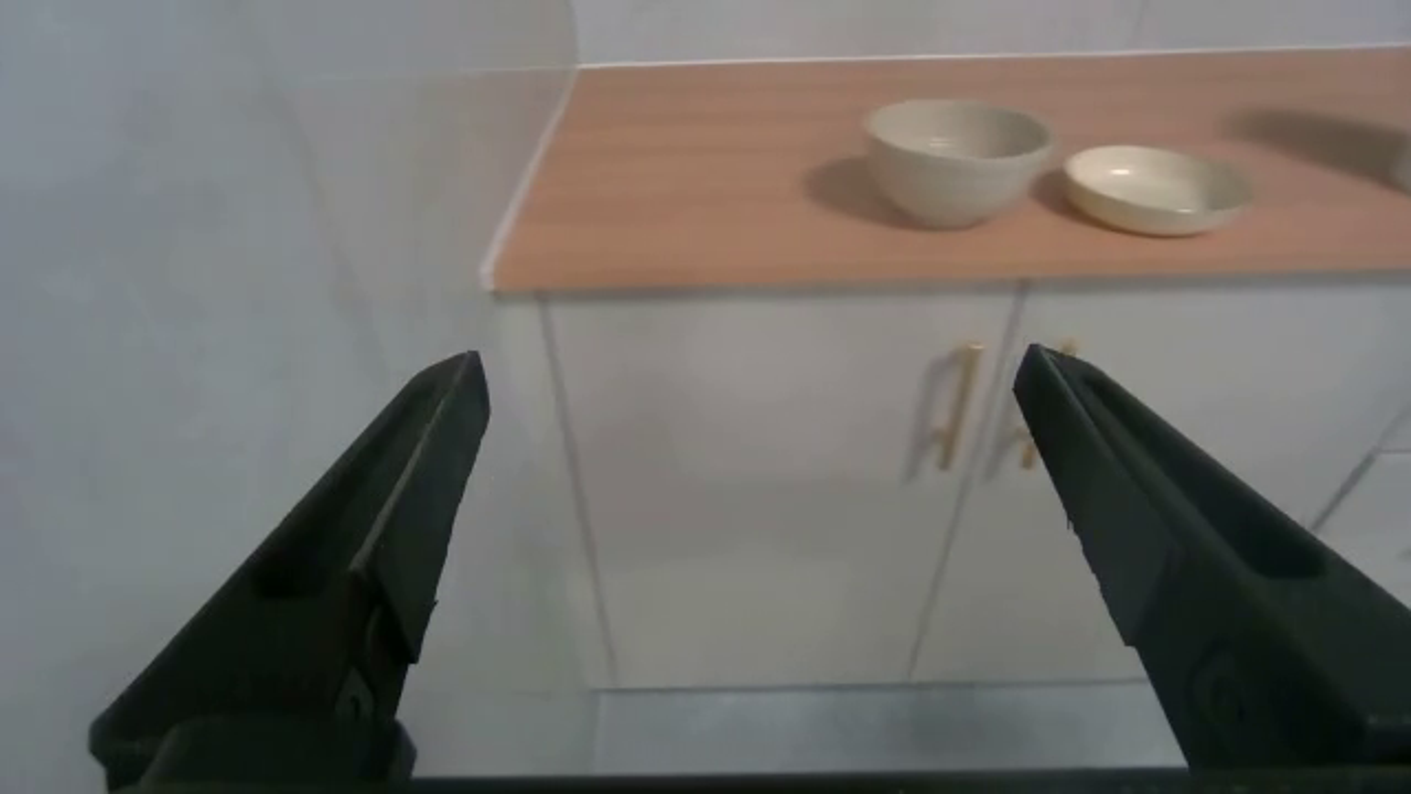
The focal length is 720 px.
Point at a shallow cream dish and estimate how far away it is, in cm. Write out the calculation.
Location: (1158, 186)
Endpoints: (1064, 184), (1249, 198)
Size in the image = sqrt((1249 - 1064)**2 + (198 - 184)**2) = 186 px
Real size ~ 15.5 cm
Depth = focal length * real size / size in the image = 720 * 15.5 / 186 = 60.0 cm
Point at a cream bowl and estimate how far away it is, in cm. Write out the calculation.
Location: (955, 162)
Endpoints: (867, 164), (1043, 164)
Size in the image = 1043 - 867 = 176 px
Real size ~ 12.9 cm
Depth = focal length * real size / size in the image = 720 * 12.9 / 176 = 52.8 cm
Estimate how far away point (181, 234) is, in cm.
21.6
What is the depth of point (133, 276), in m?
0.199
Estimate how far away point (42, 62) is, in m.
0.175
